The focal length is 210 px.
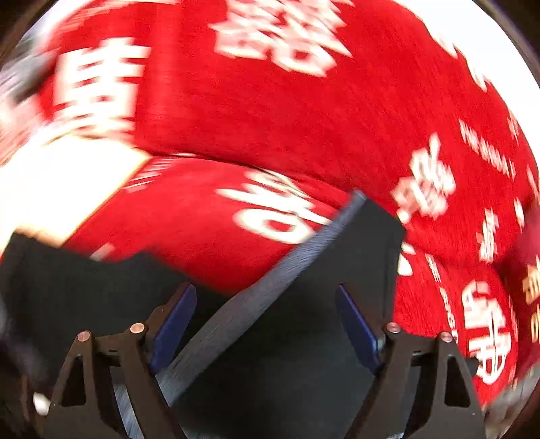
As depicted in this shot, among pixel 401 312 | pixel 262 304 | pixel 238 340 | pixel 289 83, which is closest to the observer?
pixel 238 340

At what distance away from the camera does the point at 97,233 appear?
0.227 meters

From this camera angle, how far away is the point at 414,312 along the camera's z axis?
0.244 meters

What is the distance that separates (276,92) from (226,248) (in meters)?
0.272

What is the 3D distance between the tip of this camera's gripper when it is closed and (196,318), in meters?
0.082

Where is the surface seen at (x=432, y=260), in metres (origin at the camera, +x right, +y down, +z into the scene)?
(0.376, 0.068, 0.354)

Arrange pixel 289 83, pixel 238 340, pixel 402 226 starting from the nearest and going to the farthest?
pixel 238 340
pixel 289 83
pixel 402 226

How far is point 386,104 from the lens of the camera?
28.4 centimetres

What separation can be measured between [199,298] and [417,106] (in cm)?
48.6

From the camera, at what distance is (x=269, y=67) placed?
28.0cm

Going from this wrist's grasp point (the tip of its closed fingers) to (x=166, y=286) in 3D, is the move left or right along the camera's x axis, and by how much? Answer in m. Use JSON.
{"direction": "left", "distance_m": 0.094}

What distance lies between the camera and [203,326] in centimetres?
15.7

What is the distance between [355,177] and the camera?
365 millimetres

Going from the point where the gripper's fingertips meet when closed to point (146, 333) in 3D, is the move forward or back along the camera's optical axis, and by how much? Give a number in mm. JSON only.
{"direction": "back", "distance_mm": 61}

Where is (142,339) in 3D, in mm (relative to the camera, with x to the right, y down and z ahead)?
(-50, 45, 65)

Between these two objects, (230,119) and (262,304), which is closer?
(262,304)

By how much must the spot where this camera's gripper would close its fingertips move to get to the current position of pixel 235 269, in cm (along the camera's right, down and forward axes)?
(-3.6, 1.1, 11.2)

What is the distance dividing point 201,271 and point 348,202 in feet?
0.940

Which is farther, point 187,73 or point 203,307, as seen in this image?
point 187,73

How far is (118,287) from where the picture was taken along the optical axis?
16.6cm

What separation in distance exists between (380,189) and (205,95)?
0.385m

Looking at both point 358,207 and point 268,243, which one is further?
point 358,207

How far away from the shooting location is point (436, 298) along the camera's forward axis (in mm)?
278

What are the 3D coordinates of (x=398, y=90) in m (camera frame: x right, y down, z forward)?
(0.254, -0.266, 0.267)

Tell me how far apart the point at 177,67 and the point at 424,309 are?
63.4 cm

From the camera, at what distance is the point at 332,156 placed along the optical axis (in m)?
0.348

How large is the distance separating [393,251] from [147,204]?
1.327ft
